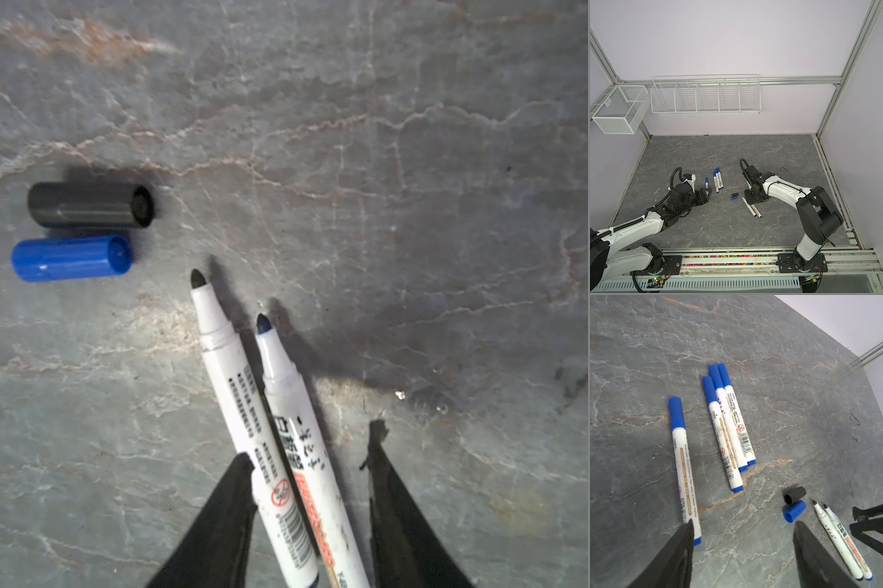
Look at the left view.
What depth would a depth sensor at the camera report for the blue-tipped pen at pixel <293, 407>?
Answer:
I'd estimate 4.3 in.
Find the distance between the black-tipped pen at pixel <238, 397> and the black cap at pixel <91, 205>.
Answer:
They're about 2.8 in apart.
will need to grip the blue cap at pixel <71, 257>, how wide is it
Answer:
Roughly 0.5 in.
